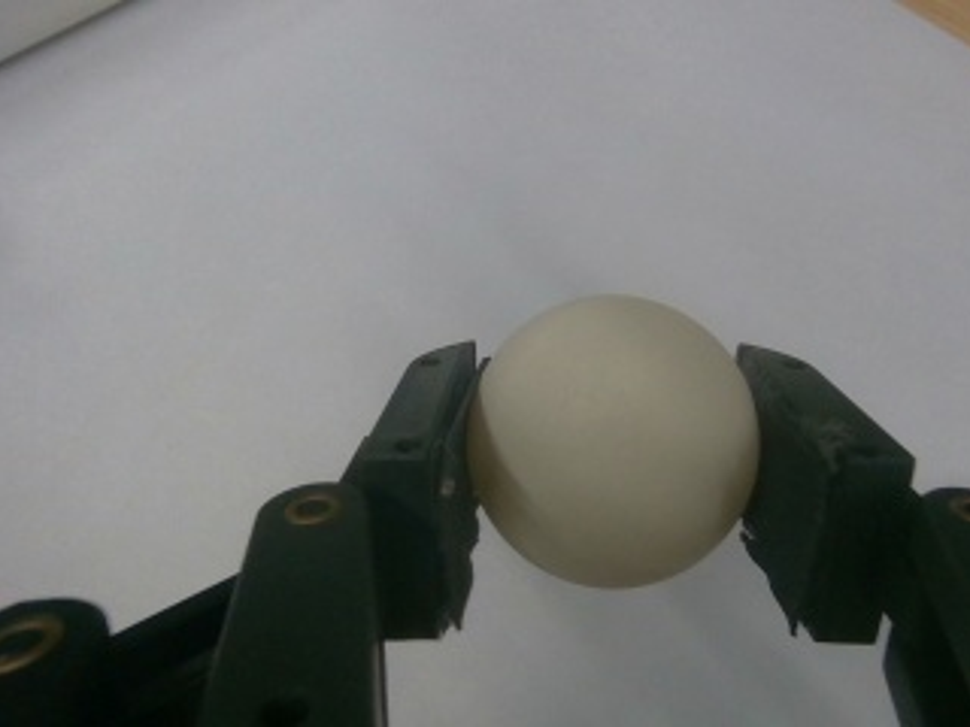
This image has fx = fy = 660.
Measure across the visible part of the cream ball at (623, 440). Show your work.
True size: about 3.7 cm
Edges: (471, 440), (759, 440)
Size in the image = 759 - 471 = 288 px
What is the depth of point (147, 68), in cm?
27.9
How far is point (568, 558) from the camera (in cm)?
8.2
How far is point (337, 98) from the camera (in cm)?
27.6
